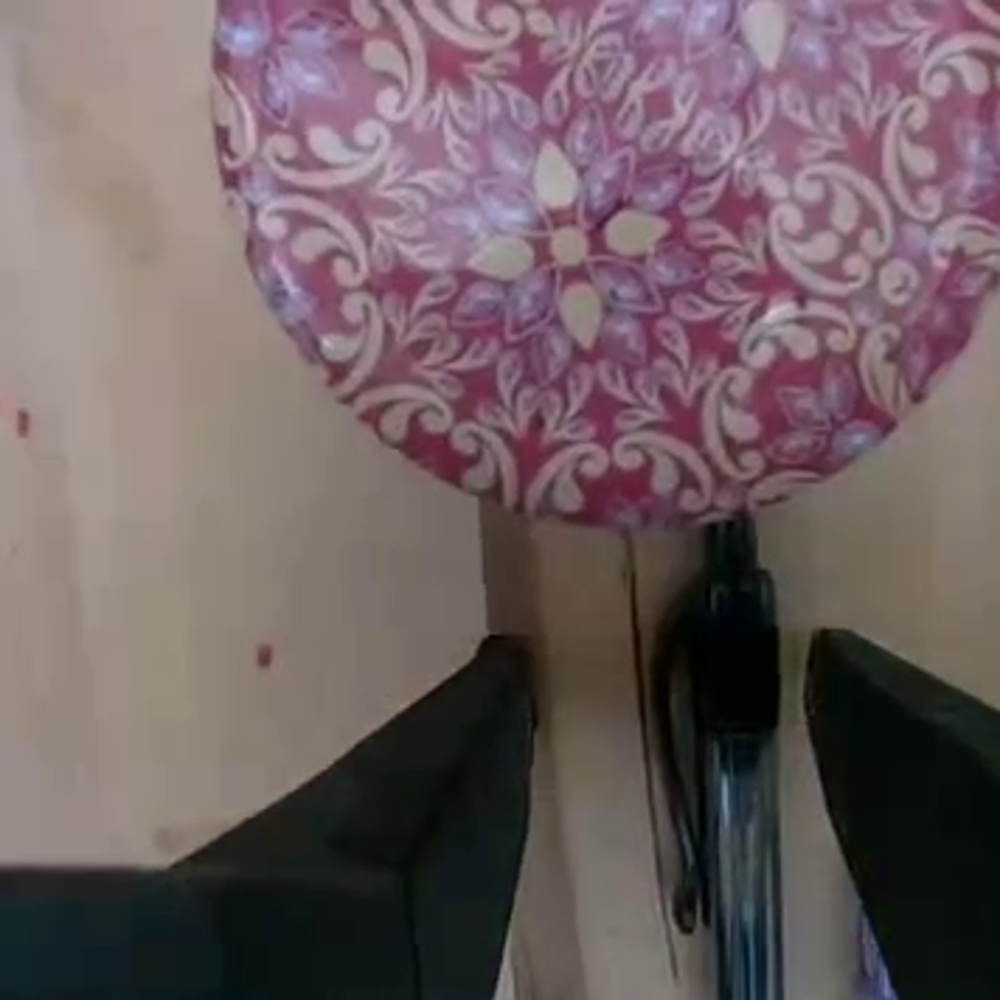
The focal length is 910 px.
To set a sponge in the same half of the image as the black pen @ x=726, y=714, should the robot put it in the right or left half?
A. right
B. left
A. right
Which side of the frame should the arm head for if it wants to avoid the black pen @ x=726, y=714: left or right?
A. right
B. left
B. left
